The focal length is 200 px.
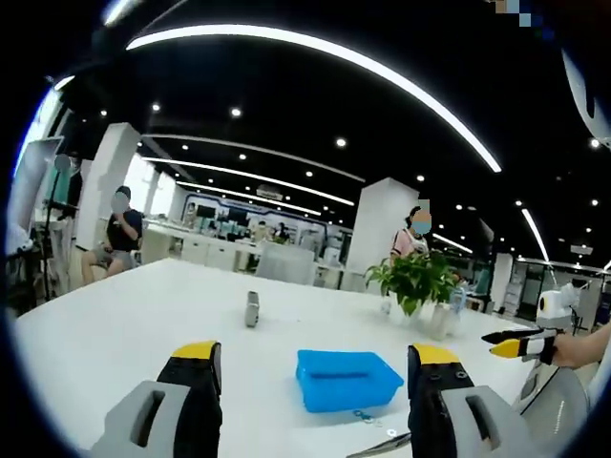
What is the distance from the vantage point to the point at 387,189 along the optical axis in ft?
11.190

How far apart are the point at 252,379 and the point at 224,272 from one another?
0.857 m

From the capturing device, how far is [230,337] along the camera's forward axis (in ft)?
1.322

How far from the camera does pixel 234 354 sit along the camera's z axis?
34.1 cm

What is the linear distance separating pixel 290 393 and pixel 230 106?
3461mm

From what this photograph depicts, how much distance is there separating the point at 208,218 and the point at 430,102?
5356 millimetres

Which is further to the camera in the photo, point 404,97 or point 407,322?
point 404,97

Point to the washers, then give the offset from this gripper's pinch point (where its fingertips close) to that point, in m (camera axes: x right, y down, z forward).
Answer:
(362, 415), offset (0.072, 0.209, 0.116)

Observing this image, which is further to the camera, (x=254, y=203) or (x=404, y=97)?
(x=254, y=203)

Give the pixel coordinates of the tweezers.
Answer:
(382, 445)

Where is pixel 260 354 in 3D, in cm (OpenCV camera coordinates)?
(-11.6, 22.4, 37.1)

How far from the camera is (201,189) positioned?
504.2 cm

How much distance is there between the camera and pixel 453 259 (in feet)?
14.005

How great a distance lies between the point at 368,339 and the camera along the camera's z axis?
574 millimetres

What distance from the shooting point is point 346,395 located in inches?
9.38

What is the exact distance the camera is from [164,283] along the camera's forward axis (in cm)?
56.6

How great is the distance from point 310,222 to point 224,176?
2.826 meters

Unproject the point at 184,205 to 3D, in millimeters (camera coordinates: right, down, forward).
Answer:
(-3911, -1274, 5014)

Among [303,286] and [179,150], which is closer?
[303,286]
